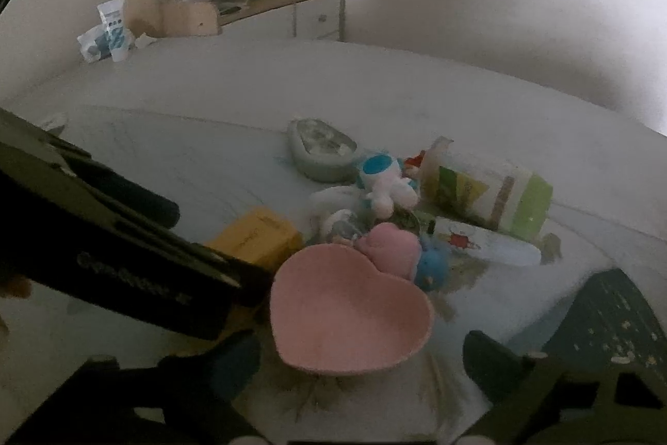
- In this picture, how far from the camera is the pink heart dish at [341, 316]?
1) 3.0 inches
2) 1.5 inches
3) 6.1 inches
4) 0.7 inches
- 3
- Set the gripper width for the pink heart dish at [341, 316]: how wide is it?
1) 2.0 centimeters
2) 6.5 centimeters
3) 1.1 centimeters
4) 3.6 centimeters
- 2
